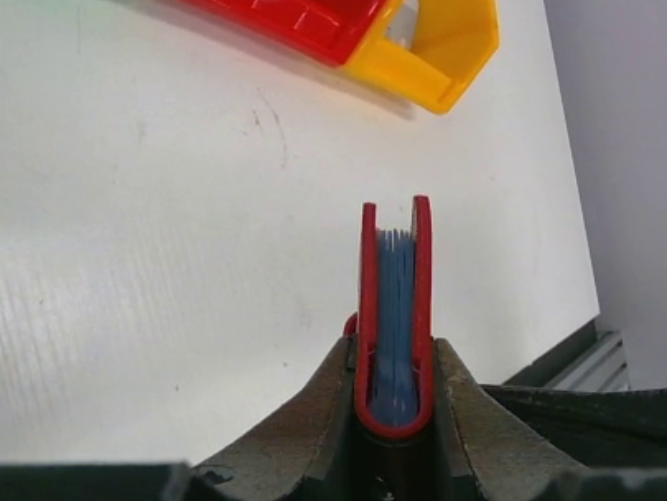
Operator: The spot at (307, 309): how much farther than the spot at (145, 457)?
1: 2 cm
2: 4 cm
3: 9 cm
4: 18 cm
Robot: 3
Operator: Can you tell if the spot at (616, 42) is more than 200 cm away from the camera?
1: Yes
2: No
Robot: 2
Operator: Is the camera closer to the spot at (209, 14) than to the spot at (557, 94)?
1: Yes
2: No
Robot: 1
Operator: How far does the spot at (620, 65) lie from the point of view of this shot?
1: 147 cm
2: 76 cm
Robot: 2
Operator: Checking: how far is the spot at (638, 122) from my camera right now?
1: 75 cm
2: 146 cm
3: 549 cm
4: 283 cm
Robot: 1
